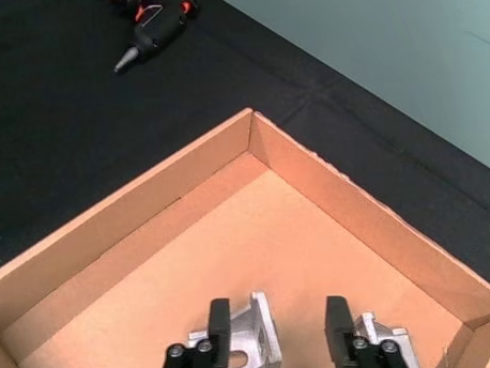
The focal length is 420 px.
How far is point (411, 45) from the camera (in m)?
0.624
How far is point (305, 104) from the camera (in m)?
0.358
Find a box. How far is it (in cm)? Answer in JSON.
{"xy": [243, 213], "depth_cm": 28.4}
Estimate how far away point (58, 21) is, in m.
0.397
